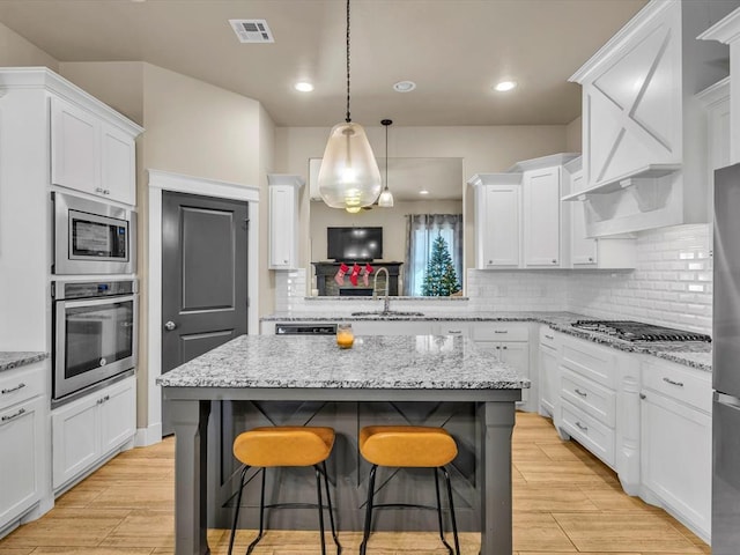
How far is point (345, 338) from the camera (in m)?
2.447
